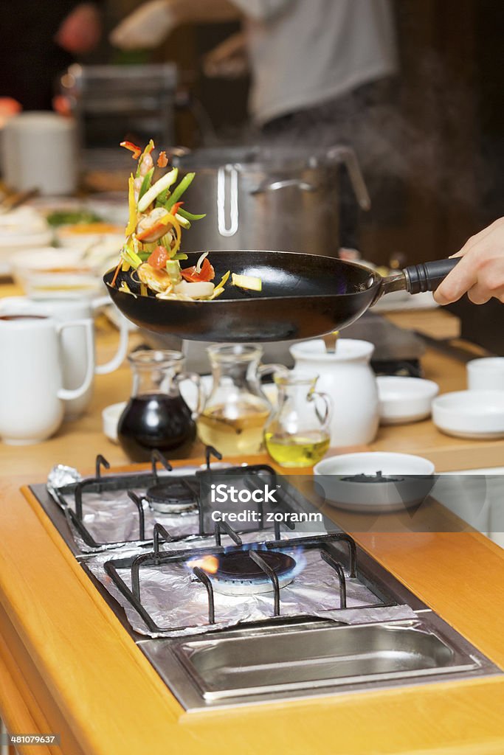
Comparing the burner cap @ [251, 572] and the white ceramic jug @ [344, 386], the one that measures more along its longest axis is the white ceramic jug.
The range from the camera to the white ceramic bowl @ [373, 491] is 6 ft.
Measured in 3D, the distance from the small glass bottle with yellow oil @ [235, 400] to the white ceramic bowl @ [373, 491] is 1 ft.
